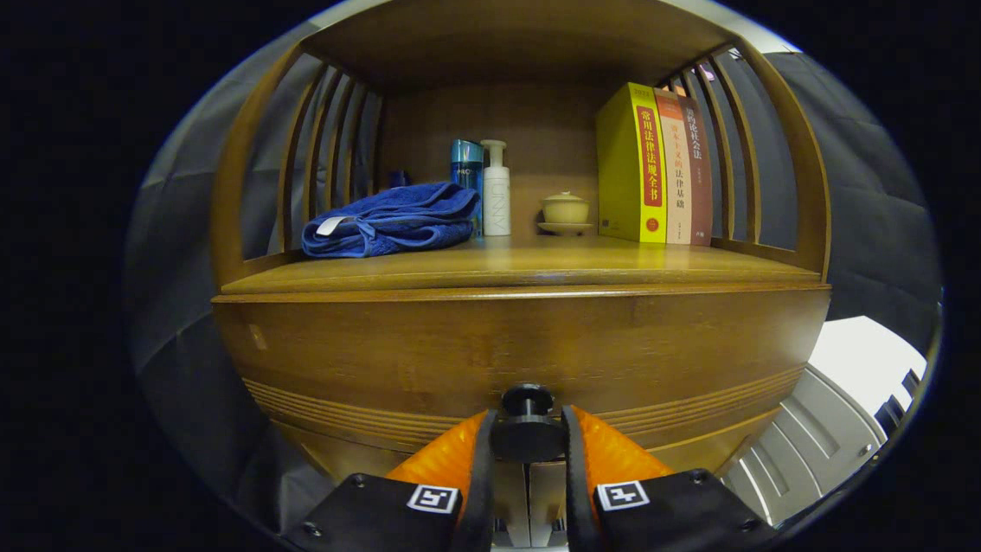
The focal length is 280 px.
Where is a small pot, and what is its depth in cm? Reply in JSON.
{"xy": [562, 207], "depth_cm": 44.0}
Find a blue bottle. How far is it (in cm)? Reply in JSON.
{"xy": [466, 153], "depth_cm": 41.0}
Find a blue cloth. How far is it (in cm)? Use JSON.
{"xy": [413, 218], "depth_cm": 25.2}
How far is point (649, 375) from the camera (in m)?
0.16
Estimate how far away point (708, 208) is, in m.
0.35
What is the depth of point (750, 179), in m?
0.25
